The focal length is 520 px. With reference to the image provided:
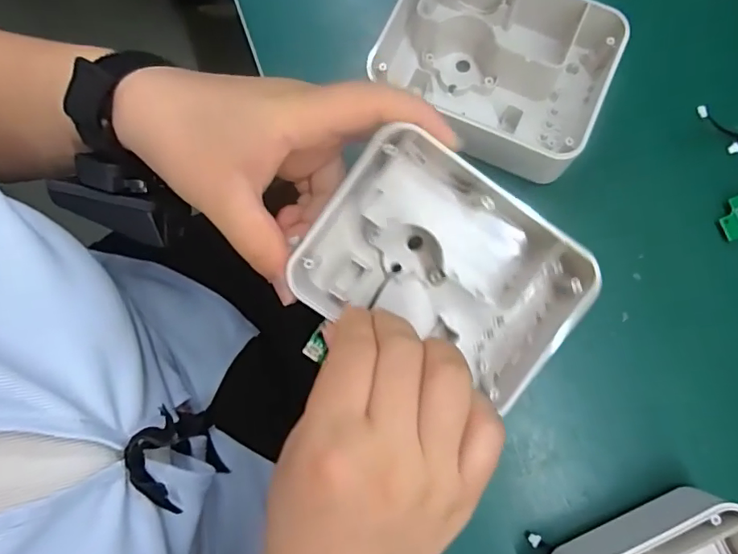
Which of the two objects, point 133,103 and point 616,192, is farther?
point 616,192

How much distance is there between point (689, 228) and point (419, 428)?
21.8 centimetres

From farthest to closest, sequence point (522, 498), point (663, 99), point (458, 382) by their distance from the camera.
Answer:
point (663, 99) > point (522, 498) > point (458, 382)

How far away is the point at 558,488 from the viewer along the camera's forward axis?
277 millimetres

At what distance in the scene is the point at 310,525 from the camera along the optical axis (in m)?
0.192

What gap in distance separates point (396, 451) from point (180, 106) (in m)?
0.182

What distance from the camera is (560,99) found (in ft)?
1.027

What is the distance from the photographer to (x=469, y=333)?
285 millimetres

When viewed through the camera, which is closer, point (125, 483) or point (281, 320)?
point (125, 483)

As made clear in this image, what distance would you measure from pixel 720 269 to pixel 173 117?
308 mm

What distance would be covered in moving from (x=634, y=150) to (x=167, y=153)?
26.2cm

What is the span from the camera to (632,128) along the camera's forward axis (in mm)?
306

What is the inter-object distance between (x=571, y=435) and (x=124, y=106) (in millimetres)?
285

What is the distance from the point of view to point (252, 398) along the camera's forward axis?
1.353 feet

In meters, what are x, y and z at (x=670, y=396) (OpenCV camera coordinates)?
(0.170, 0.067, 0.280)

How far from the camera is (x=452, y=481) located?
199mm

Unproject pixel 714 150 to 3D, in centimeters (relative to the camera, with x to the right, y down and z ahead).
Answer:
(21.1, -7.7, 30.3)

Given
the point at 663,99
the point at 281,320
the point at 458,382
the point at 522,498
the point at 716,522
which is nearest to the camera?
the point at 458,382

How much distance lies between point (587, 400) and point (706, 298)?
0.303 ft

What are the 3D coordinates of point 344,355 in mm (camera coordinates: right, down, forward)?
(-10, 32, 213)

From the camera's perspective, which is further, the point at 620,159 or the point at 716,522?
the point at 620,159

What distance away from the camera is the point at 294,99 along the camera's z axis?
0.790 feet

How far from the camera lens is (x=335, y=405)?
200 mm
